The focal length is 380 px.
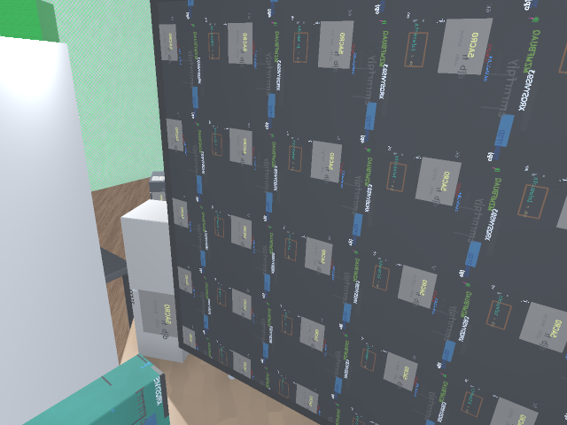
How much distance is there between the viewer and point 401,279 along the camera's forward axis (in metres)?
0.259

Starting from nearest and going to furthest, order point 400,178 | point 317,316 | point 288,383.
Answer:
point 400,178
point 317,316
point 288,383

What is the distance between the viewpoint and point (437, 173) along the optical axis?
0.226 metres

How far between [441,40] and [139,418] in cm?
33.0

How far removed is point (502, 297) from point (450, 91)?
0.126 m

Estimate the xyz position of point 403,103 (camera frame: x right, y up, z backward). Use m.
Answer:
(0.071, 0.065, -0.224)

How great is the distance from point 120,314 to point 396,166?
1.907 meters

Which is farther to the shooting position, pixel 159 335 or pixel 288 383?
pixel 159 335

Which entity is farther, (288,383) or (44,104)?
(44,104)

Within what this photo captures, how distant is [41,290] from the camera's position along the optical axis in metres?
0.656

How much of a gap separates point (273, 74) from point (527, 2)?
0.149 metres

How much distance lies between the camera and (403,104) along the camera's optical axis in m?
0.224

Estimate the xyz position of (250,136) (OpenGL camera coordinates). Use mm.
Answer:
(-25, 58, -290)

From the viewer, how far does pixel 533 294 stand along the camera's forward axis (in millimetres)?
218

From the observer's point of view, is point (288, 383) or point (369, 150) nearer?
point (369, 150)

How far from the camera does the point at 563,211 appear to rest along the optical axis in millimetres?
198

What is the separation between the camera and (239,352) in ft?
1.233

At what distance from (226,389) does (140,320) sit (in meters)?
0.152

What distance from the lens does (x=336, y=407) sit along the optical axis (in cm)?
32.8

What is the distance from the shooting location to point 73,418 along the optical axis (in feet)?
0.851

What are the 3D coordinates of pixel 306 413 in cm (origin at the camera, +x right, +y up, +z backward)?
(2.1, -18.7, -35.2)

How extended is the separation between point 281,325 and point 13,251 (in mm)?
472

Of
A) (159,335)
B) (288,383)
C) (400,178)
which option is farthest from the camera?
(159,335)
